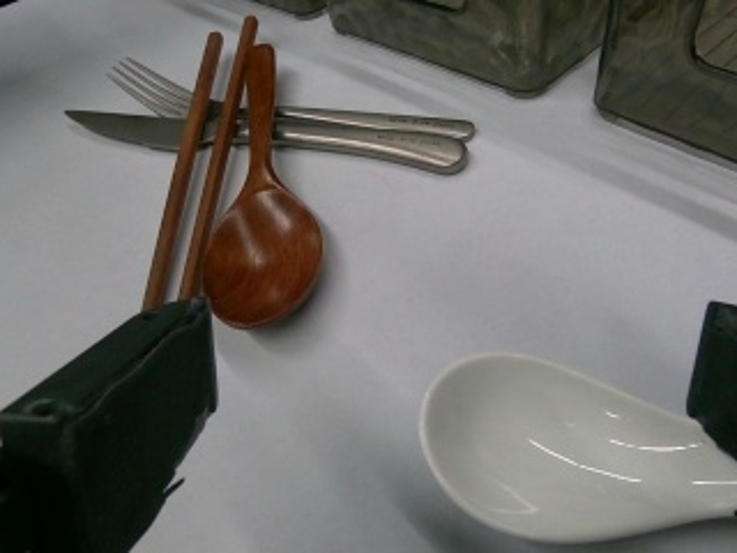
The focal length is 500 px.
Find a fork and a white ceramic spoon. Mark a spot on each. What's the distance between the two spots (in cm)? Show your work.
Fork: pixel (157, 93), depth ~ 28.8 cm
White ceramic spoon: pixel (565, 461), depth ~ 11.6 cm
Offset in the image plane ~ 23.2 cm
Depth offset = 28.8 - 11.6 = 17.2 cm
Total distance = sqrt(offset in the image plane**2 + depth offset**2) = sqrt(23.2**2 + 17.2**2) = 28.9 cm
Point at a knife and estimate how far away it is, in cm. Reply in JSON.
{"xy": [422, 150], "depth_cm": 20.3}
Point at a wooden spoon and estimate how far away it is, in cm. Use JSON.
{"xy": [263, 259], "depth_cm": 16.6}
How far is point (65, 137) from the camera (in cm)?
27.6
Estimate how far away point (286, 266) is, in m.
0.164
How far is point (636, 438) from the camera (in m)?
0.117
